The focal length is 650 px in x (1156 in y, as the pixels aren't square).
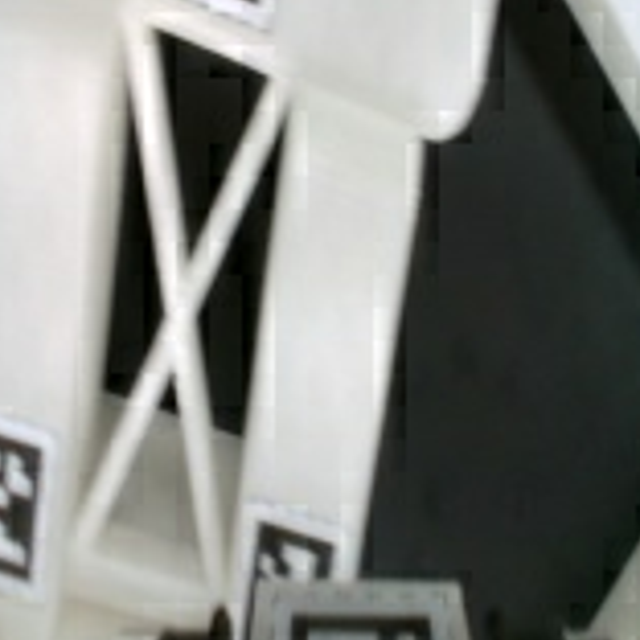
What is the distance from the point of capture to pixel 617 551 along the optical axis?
0.920 feet

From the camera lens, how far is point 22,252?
14.5 centimetres

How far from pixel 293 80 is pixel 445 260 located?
0.114 meters

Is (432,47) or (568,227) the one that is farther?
(568,227)

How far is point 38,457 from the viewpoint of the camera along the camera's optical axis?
0.152m

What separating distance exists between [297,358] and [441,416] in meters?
0.123

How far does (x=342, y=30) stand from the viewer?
0.158 m

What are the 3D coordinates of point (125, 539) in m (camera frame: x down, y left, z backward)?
(0.032, 0.051, -0.168)

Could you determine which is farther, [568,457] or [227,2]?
[568,457]

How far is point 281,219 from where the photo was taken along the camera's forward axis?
0.513 ft

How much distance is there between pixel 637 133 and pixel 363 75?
0.481 feet

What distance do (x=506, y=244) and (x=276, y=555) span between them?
0.138 metres

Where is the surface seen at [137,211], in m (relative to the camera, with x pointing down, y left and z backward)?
(-0.023, 0.068, -0.242)

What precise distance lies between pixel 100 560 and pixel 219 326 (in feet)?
0.308

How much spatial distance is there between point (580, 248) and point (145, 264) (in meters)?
0.170

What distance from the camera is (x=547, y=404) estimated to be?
0.880 feet

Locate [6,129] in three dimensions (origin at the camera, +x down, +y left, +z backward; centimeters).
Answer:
(-2.4, 6.9, -14.3)

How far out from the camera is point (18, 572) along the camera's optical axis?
0.510 feet

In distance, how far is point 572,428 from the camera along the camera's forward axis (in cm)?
27.1

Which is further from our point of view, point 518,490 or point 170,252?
point 518,490

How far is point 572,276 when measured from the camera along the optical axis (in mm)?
261
